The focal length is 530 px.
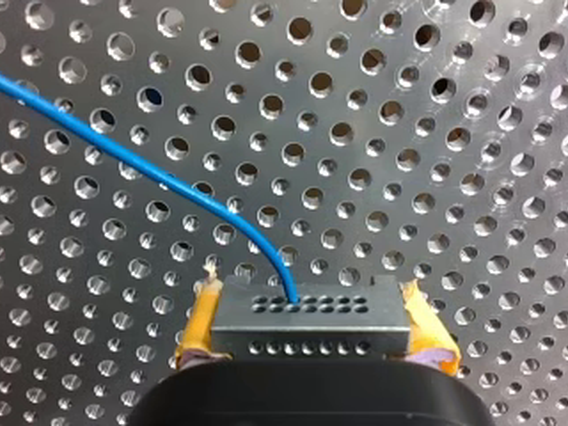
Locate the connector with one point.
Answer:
(311, 311)

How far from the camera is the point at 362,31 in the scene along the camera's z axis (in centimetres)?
19.0

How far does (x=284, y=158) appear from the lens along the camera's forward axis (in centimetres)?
21.0

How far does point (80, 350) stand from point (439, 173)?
177 mm

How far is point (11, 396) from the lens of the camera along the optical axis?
257 millimetres

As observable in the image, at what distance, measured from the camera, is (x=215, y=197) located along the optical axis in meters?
0.215

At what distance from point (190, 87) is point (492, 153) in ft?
0.391

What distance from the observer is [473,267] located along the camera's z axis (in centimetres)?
22.8

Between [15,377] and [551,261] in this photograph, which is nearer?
[551,261]

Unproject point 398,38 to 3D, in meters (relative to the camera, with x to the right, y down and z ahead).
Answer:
(0.041, -0.062, 0.191)

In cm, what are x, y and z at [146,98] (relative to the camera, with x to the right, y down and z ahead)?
(-5.2, -4.3, 20.4)

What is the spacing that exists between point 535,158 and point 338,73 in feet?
0.279

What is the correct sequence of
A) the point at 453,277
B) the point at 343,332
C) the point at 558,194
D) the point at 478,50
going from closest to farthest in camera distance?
the point at 343,332, the point at 478,50, the point at 558,194, the point at 453,277

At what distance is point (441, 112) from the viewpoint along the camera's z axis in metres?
0.201

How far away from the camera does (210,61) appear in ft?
0.637

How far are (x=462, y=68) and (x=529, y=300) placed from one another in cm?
10.9

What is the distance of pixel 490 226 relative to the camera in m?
0.223

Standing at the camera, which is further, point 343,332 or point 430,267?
point 430,267
